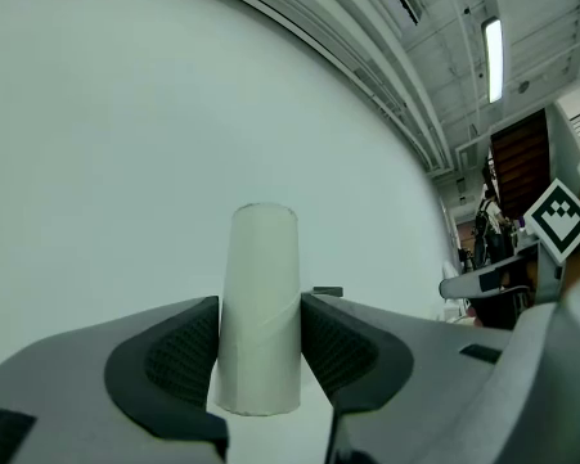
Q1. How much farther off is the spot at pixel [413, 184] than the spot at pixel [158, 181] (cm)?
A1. roughly 161.9 cm

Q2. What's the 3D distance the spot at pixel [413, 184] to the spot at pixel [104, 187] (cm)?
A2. roughly 239.1 cm

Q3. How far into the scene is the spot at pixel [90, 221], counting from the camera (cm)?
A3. roughly 21.3 cm

